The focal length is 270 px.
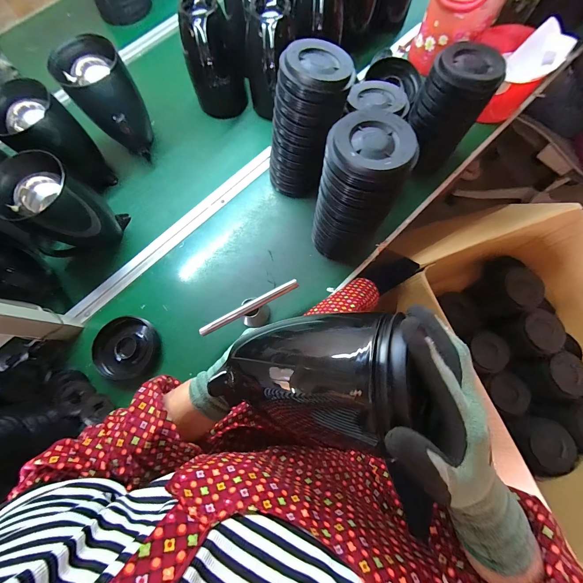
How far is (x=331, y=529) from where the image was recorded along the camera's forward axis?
0.778ft

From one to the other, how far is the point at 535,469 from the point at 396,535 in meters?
0.70

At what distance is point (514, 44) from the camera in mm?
628

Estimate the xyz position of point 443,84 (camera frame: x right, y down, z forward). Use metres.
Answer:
(0.280, -0.382, 0.491)

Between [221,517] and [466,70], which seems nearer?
[221,517]

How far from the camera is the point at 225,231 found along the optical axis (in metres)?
0.61

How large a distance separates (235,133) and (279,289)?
1.577 ft

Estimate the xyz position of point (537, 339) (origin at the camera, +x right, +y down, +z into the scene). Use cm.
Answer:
(72.7, 14.2, 78.4)

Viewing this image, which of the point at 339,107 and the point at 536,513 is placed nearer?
the point at 536,513

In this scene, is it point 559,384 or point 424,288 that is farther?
point 559,384

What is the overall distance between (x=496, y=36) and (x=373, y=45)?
30.4 cm

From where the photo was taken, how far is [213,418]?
1.109 ft

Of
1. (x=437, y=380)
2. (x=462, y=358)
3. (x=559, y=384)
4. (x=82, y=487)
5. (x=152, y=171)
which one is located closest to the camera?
(x=437, y=380)

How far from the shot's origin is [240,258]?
0.60 m

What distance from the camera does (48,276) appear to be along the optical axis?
56.6cm

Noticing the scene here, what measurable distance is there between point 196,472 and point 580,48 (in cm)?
132.5

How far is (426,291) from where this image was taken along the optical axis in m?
0.60

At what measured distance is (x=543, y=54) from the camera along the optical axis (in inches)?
23.21

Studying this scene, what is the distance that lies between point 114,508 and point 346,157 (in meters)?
0.45

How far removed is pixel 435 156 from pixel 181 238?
2.001 feet

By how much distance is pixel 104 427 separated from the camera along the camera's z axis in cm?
31.8

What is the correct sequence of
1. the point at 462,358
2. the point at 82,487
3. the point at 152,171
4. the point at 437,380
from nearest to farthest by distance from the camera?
1. the point at 437,380
2. the point at 462,358
3. the point at 82,487
4. the point at 152,171

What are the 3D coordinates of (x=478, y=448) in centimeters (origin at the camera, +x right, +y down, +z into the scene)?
(13.9, 11.7, 19.8)
